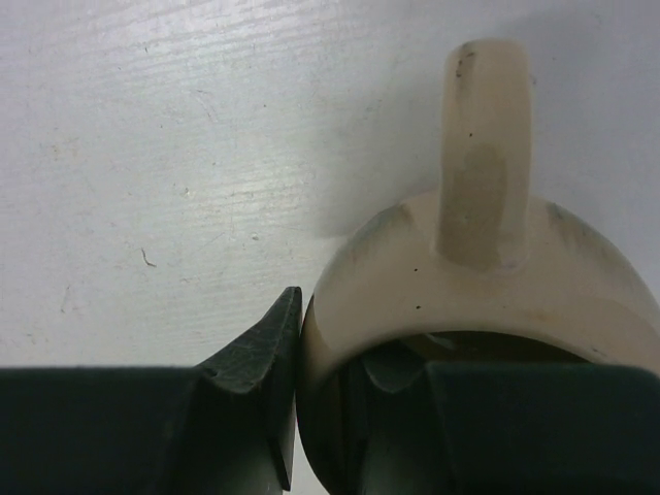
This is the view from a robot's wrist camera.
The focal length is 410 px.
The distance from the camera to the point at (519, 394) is 3.3 centimetres.
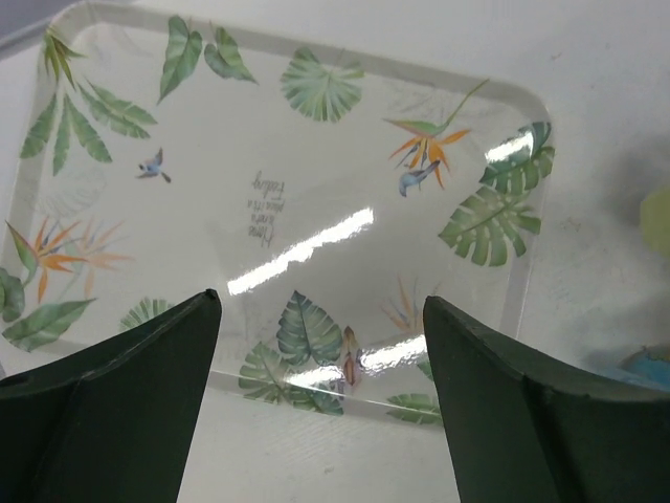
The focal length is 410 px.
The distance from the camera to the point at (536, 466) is 6.5 centimetres.
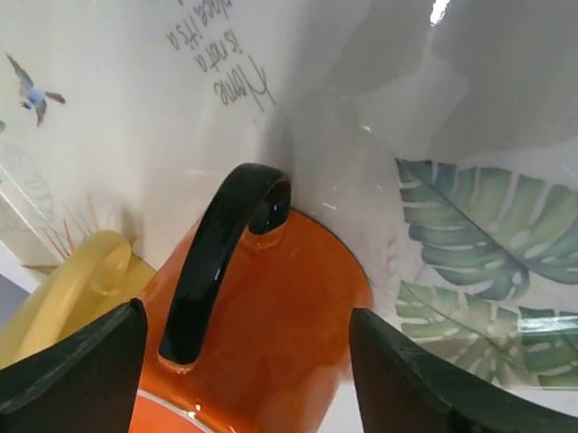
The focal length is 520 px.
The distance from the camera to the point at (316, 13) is 15.3 centimetres.
